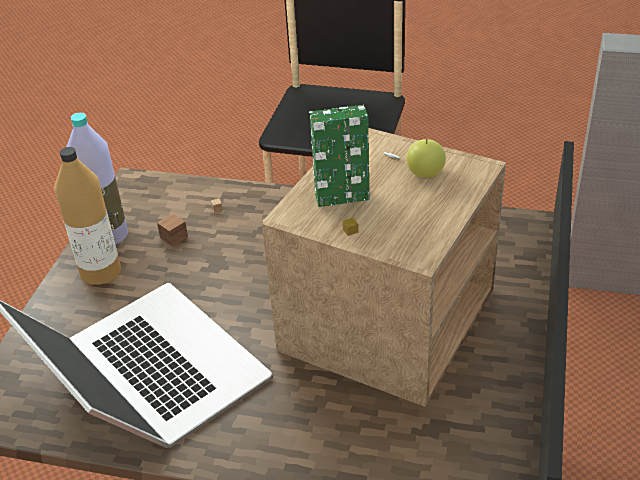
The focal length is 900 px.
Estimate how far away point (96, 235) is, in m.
1.827
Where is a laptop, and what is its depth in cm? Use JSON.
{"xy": [148, 365], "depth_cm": 170.1}
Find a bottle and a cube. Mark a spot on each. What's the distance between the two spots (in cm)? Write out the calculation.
Bottle: pixel (86, 220), depth ≈ 179.5 cm
Cube: pixel (172, 229), depth ≈ 196.3 cm
Gap in the image plane ≈ 14.5 cm
Depth gap = 196.3 - 179.5 = 16.8 cm
Distance = sqrt(gap in the image plane^2 + depth gap^2) = sqrt(14.5^2 + 16.8^2) = 22.2 cm
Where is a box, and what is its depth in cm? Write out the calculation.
Position in the image: (340, 155)
Opposite edges: (313, 157), (368, 154)
Apparent size = sqrt((368 - 313)^2 + (157 - 154)^2) = 55 px
Physical size ≈ 9.3 cm
Distance = focal length * physical size / apparent size = 900 * 9.3 / 55 = 152.2 cm
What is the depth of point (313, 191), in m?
1.594
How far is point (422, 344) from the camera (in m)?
1.512
